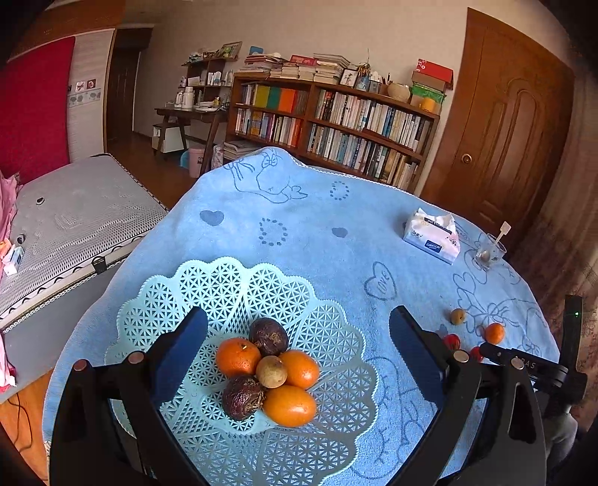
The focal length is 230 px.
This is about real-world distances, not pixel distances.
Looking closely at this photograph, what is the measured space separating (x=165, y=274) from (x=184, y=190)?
2062mm

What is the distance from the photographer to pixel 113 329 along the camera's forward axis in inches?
5.91

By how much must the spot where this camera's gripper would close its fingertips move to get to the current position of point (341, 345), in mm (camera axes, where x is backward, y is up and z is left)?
(-76, -64, -44)

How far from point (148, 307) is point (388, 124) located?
1.438 meters

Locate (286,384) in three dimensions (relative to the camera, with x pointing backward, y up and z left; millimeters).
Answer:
(-170, -118, 8)

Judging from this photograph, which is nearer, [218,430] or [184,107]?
[218,430]

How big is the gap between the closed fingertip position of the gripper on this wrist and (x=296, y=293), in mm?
109

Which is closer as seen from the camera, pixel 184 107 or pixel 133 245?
pixel 133 245

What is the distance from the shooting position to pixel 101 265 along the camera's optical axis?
67.7 cm

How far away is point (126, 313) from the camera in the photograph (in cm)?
13.6

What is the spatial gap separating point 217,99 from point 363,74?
160.5 cm

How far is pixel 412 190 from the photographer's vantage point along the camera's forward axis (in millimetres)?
1214

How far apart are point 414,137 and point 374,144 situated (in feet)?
0.870

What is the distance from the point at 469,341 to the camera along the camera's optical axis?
262mm

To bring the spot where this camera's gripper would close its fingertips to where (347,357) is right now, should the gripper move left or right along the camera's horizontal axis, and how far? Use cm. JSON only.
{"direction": "right", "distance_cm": 4.9}

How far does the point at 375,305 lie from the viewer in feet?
0.965

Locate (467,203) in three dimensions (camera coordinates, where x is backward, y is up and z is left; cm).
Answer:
(-118.1, 27.4, -111.5)

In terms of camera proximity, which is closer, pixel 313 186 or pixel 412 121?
pixel 313 186

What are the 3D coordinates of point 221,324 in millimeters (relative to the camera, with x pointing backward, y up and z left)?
(-216, -81, 77)

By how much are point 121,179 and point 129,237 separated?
73.8 centimetres

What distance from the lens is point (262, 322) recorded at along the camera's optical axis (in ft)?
0.683

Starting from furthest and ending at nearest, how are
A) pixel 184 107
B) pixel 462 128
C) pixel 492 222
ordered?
pixel 184 107
pixel 492 222
pixel 462 128

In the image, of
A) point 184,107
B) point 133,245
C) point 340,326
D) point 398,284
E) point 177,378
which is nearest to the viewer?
point 177,378

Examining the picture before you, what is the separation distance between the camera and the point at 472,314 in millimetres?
309

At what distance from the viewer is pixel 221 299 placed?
22.3 centimetres

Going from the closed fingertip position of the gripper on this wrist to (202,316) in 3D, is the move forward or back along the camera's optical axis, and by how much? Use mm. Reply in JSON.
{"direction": "back", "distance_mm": 24}

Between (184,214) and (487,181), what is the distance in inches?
63.03
